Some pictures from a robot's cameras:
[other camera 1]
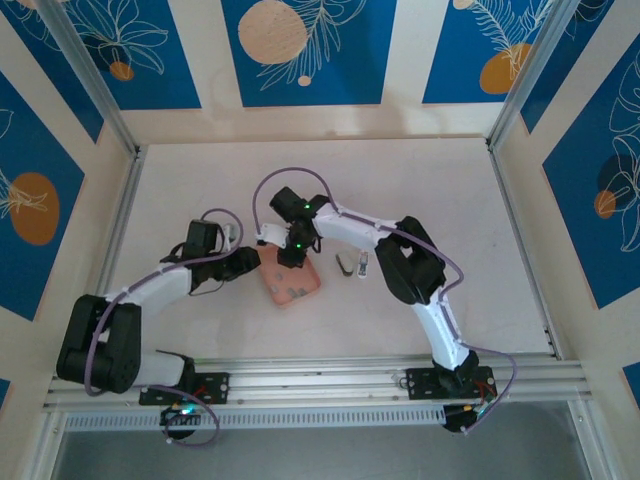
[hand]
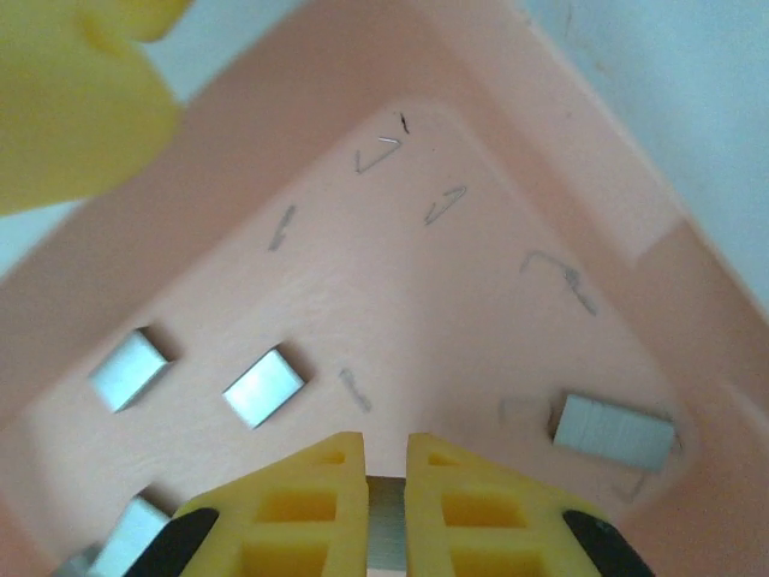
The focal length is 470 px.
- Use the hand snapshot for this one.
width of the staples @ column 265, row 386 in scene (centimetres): 1
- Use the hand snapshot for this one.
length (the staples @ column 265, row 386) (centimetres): 2
